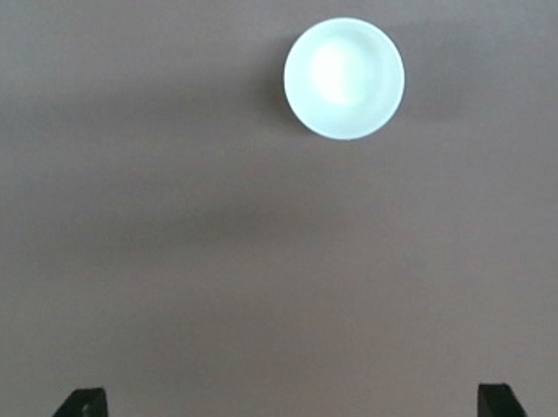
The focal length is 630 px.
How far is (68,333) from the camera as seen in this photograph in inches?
21.98

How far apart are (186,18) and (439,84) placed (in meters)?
0.197

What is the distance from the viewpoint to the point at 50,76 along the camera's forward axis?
49.7 centimetres

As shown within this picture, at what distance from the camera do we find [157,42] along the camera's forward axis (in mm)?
480

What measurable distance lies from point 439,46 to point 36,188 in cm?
34.0

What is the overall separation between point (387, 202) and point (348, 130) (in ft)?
0.312

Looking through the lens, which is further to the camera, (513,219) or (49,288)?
(49,288)

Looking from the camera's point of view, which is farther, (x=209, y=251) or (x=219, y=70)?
(x=209, y=251)

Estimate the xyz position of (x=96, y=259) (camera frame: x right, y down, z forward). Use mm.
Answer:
(-150, 41, 536)

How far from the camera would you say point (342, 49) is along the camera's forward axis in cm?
43.1

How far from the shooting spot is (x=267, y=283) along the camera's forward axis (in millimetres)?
523

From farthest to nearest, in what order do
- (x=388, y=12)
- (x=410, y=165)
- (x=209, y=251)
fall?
(x=209, y=251) > (x=410, y=165) > (x=388, y=12)

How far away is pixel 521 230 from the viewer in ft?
1.590

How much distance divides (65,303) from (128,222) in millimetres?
93

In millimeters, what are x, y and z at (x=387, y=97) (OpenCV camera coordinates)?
(74, -75, 416)

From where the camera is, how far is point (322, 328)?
20.80 inches

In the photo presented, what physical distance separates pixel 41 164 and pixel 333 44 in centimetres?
25.7

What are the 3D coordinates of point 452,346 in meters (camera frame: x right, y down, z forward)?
(0.145, 0.115, 0.519)

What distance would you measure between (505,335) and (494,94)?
20.0cm

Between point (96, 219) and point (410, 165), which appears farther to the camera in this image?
point (96, 219)

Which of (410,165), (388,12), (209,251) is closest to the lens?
(388,12)

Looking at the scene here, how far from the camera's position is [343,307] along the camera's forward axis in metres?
0.521

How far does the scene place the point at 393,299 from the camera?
0.514 meters
